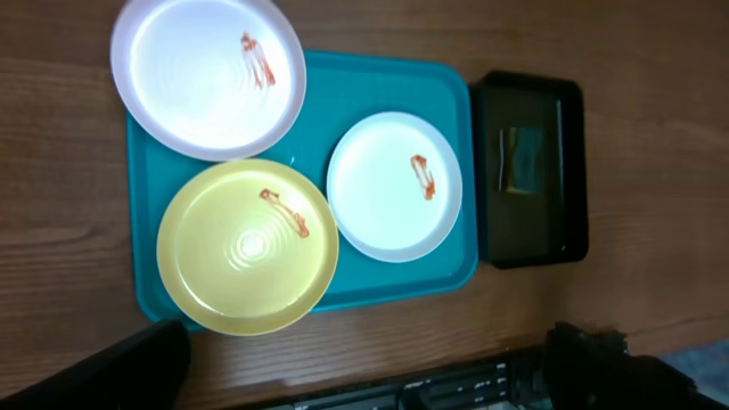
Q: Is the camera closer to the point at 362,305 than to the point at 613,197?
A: Yep.
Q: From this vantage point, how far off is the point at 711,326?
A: Approx. 73.5 cm.
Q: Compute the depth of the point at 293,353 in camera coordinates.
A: Approx. 43.4 cm.
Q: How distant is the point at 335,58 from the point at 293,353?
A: Approx. 35.7 cm.
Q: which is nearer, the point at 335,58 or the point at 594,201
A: The point at 335,58.
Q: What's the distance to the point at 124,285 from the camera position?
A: Approx. 37.3 cm.
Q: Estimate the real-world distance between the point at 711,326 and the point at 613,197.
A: Approx. 37.7 cm.
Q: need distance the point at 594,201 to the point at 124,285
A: Approx. 68.7 cm.
